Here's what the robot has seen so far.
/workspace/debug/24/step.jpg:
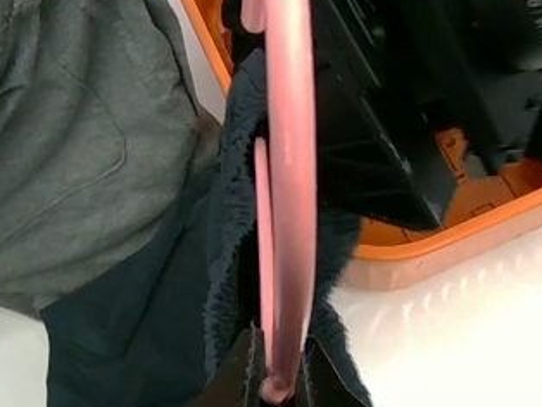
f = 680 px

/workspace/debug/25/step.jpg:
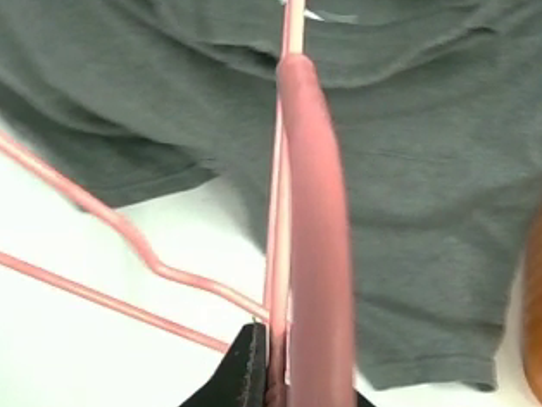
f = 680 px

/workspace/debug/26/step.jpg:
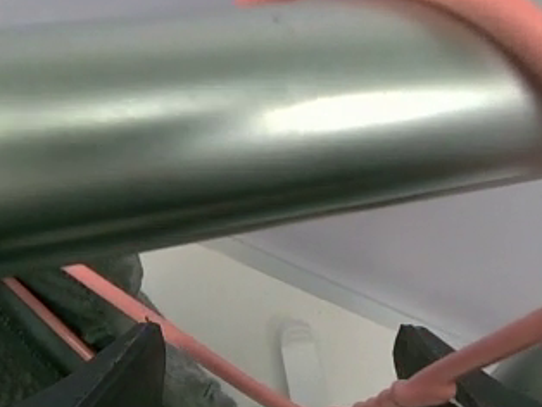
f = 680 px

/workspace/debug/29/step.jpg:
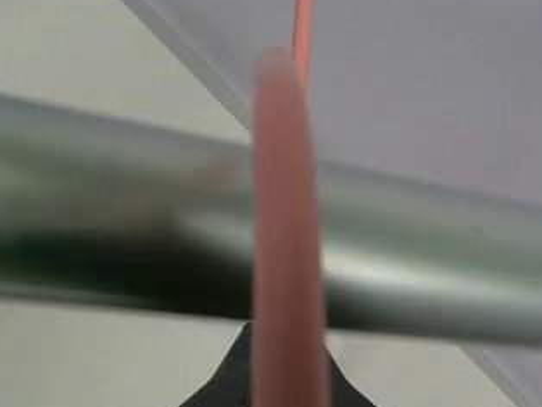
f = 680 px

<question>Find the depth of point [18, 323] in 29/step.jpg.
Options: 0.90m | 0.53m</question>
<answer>0.53m</answer>
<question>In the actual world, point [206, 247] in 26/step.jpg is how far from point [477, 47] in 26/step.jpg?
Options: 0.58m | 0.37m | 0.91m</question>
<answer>0.58m</answer>
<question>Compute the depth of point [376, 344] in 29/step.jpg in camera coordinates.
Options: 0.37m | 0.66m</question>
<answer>0.66m</answer>
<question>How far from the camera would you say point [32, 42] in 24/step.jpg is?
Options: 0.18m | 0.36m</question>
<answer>0.36m</answer>
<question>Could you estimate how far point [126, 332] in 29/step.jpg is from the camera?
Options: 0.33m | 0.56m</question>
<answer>0.56m</answer>
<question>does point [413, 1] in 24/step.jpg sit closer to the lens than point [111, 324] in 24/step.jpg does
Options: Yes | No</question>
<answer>Yes</answer>
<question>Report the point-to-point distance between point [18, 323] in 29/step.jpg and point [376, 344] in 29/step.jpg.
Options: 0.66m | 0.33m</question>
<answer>0.33m</answer>
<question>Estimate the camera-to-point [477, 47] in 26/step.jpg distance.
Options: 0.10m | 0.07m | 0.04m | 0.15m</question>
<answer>0.07m</answer>
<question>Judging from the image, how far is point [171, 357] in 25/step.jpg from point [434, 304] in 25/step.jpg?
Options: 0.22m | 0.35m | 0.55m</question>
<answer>0.22m</answer>
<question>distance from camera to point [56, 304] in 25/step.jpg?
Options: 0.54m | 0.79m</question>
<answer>0.54m</answer>
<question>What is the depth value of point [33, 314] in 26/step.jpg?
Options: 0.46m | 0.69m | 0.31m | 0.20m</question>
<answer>0.20m</answer>
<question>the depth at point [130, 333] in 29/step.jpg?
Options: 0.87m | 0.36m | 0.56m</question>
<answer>0.56m</answer>
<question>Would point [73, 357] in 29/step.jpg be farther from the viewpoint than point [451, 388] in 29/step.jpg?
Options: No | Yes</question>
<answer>No</answer>
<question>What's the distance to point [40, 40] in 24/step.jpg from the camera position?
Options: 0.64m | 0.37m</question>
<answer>0.37m</answer>
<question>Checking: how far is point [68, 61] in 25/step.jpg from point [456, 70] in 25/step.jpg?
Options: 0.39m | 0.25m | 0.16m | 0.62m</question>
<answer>0.25m</answer>
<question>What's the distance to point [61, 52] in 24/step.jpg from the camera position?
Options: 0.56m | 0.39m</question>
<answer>0.39m</answer>
